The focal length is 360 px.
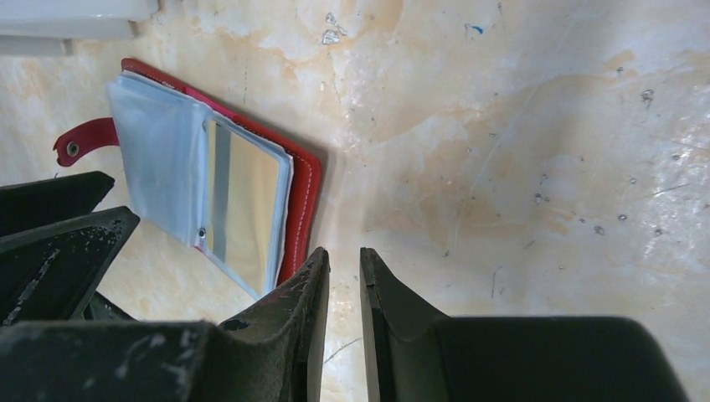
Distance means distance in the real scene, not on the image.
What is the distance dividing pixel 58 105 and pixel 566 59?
1.173 feet

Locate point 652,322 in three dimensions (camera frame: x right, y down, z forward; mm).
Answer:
(99, 40, 119)

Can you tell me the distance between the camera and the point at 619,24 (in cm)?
10.1

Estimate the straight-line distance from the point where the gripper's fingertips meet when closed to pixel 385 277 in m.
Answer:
0.044

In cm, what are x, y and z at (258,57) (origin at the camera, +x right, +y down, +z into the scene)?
(-4.6, -6.9, 17.0)

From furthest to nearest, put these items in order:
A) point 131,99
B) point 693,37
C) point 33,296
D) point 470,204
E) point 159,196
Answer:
1. point 159,196
2. point 131,99
3. point 33,296
4. point 470,204
5. point 693,37

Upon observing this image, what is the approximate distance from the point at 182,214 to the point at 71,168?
0.167 meters

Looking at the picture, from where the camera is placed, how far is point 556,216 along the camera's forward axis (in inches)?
4.91

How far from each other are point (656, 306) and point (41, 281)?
0.251 m

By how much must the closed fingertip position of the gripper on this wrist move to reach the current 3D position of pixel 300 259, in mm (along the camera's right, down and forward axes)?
(-24, 8, 36)

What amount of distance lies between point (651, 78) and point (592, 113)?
0.016 metres

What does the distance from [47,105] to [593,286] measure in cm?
40.1

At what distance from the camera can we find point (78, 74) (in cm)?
25.9

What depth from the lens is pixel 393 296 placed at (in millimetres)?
92

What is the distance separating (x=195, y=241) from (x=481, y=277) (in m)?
0.178

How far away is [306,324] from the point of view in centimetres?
9.2

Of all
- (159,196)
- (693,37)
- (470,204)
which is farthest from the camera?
(159,196)

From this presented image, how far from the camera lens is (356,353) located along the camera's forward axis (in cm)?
19.9

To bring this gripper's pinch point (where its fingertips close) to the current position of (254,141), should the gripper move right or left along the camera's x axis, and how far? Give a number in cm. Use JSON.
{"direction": "left", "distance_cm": 4.3}

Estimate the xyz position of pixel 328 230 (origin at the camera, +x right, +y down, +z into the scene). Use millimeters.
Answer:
(-13, 14, 181)

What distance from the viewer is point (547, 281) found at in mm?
133

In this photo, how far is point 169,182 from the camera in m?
0.224

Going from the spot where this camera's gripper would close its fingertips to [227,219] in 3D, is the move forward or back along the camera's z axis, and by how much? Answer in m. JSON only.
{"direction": "forward", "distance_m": 0.050}

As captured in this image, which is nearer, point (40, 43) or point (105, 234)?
point (105, 234)

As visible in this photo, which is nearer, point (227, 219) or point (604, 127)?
point (604, 127)

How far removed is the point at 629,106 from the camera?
10.5 centimetres
